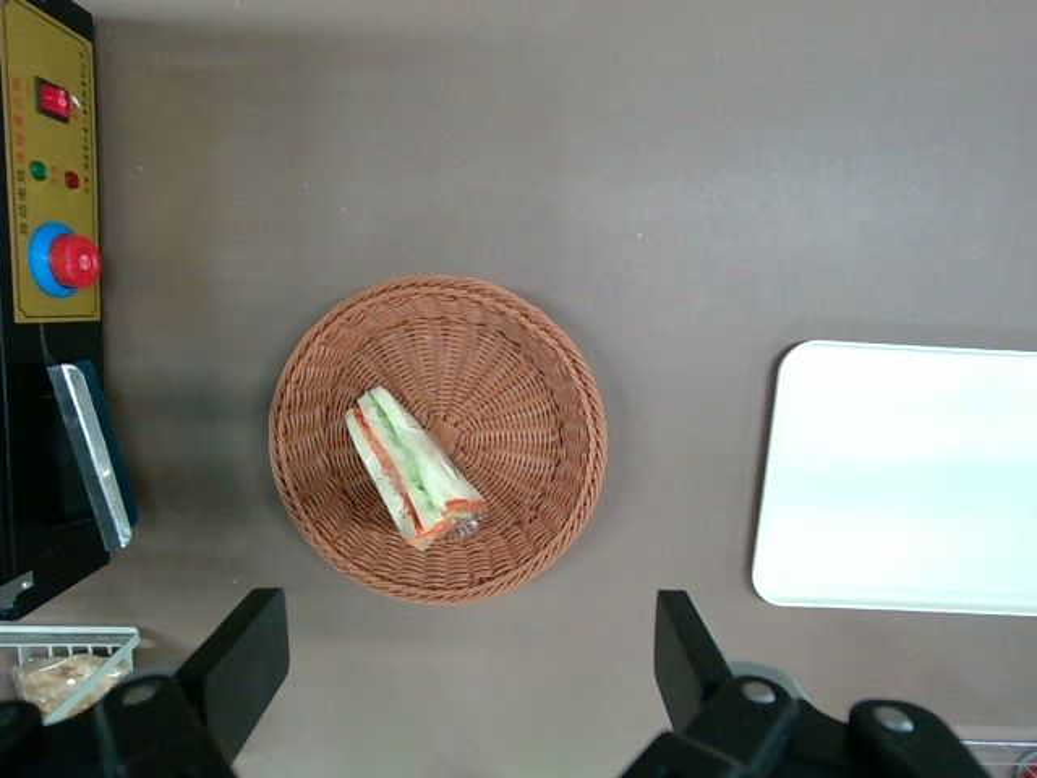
With 12 o'clock as straight ahead, which is closer to the direction of the tray seen at (x=906, y=487) for a viewer at the camera looking where it looks: 9 o'clock or 3 o'clock?
Answer: 3 o'clock.
If this image were displayed normally, would the part of the tray seen at (x=906, y=487) show up on the left or right half?
Answer: Right.
